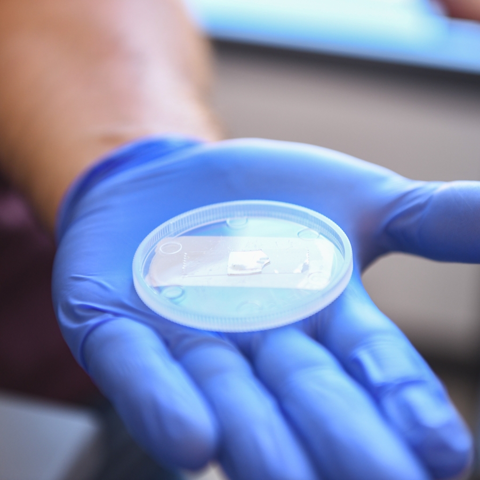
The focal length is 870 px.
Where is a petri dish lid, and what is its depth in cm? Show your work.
Location: (242, 265)
Opposite edges: (133, 275), (352, 258)
Apparent size = sqrt((352 - 133)^2 + (275 - 258)^2) = 220 px
Physical size ≈ 9.0 cm
Depth = focal length * physical size / apparent size = 870 * 9.0 / 220 = 35.6 cm
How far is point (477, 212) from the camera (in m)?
0.349
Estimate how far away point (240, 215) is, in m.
0.379
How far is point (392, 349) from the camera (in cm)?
32.9
